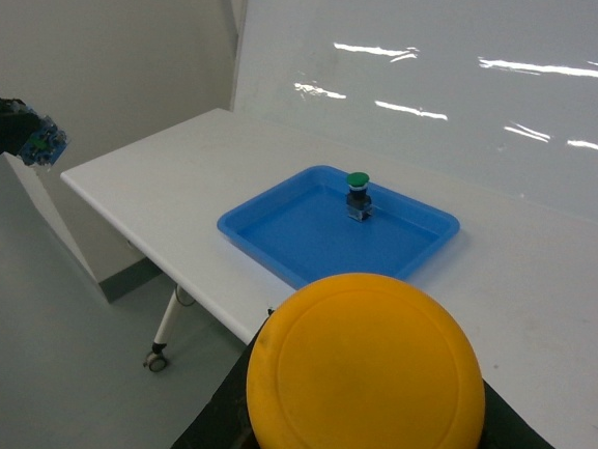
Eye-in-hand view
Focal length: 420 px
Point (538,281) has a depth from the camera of 21.2 in.
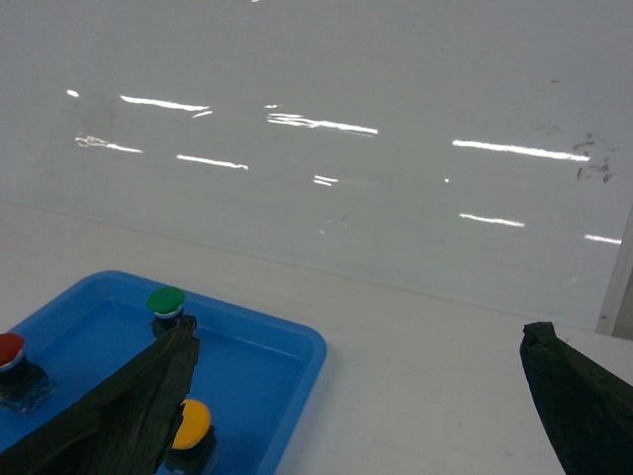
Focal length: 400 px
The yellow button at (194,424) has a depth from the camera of 11.3 in.
